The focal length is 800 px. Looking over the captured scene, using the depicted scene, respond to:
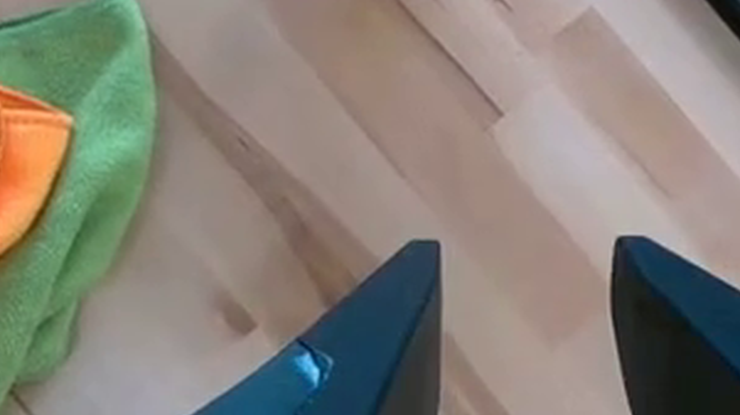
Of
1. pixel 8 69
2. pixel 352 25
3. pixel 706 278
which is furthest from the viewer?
pixel 352 25

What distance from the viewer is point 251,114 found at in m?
0.36

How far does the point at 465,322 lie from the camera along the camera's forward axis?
1.184ft

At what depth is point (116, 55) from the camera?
0.34 m

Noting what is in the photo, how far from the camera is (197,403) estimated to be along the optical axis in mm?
346

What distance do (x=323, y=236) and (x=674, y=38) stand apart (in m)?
0.20

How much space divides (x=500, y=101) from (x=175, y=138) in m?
0.15

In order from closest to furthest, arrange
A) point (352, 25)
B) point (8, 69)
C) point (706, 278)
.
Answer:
point (706, 278) < point (8, 69) < point (352, 25)

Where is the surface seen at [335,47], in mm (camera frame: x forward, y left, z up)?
(372, 15, 74)

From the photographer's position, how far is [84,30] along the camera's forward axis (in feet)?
1.14

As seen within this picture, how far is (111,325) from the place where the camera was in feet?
1.14

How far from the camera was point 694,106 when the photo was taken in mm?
386

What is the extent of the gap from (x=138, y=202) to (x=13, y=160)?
2.32 inches

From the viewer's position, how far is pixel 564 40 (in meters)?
0.38

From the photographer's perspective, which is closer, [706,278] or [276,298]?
[706,278]

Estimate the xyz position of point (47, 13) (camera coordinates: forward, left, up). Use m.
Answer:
(0.358, 0.137, 0.084)

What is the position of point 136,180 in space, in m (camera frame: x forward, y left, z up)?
(0.335, 0.092, 0.012)

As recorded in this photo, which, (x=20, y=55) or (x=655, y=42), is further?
(x=655, y=42)

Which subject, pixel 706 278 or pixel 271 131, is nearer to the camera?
pixel 706 278

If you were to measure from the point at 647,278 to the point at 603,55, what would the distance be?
31.9cm

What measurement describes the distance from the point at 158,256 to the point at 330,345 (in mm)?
290

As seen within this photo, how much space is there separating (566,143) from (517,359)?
104mm

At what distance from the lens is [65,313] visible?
0.33m
